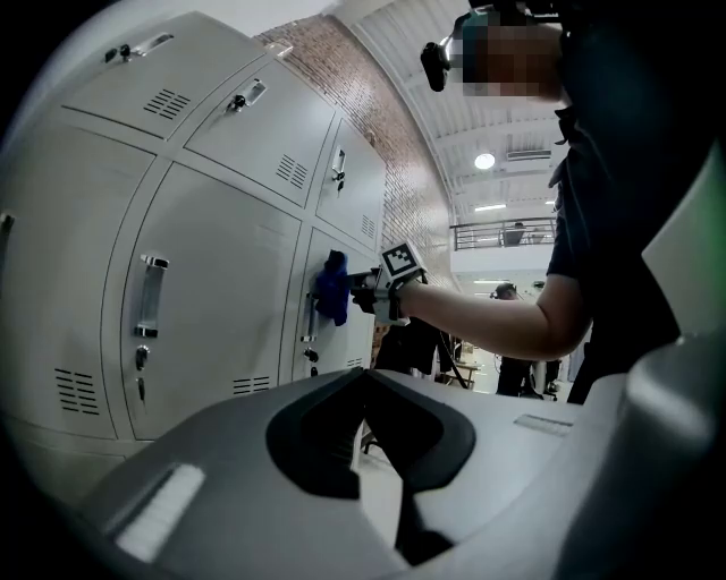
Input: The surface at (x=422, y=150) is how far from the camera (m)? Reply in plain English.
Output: The surface at (x=422, y=150) sits about 3.03 meters away.
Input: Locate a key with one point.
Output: (x=312, y=356)
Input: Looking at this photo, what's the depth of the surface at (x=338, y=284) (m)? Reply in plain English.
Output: Somewhere near 0.37 meters.
